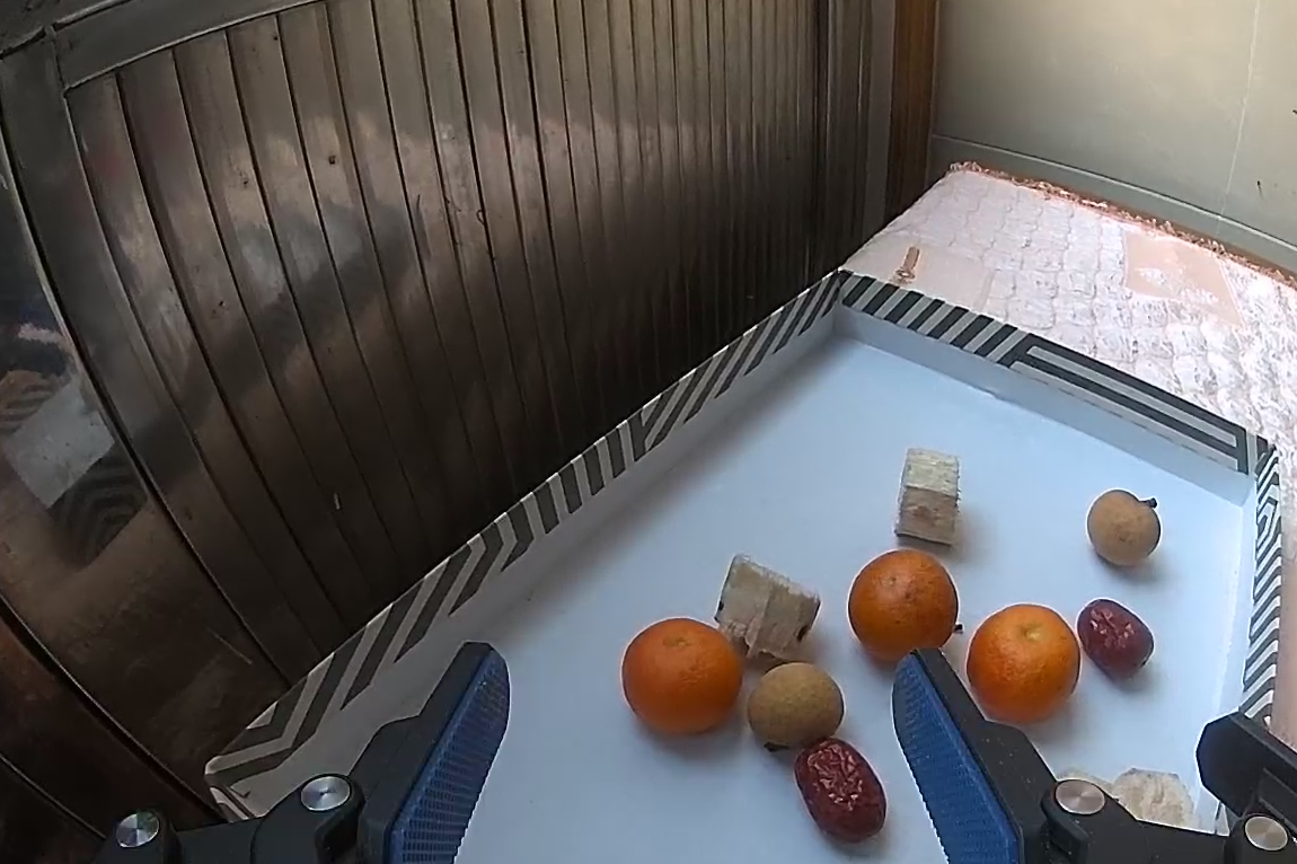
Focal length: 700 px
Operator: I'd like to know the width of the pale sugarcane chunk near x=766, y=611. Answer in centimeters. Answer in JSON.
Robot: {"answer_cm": 2.7}
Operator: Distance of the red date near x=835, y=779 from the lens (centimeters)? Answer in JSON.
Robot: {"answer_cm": 15.8}
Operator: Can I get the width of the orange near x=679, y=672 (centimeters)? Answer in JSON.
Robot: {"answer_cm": 3.1}
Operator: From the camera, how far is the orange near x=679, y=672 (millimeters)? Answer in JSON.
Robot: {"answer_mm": 173}
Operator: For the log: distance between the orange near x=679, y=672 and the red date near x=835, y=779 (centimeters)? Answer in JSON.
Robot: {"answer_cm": 4.8}
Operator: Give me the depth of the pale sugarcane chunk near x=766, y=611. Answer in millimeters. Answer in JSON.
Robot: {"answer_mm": 186}
